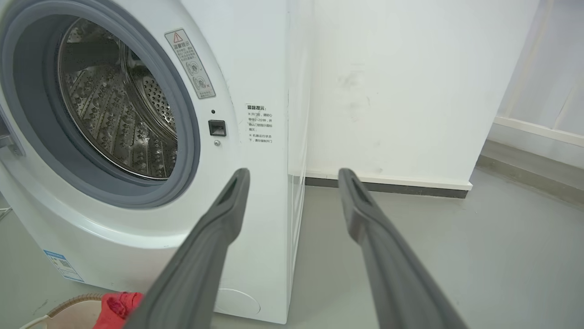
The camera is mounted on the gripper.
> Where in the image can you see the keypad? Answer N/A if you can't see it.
N/A
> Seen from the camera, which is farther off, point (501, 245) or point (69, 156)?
point (501, 245)
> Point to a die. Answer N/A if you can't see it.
N/A
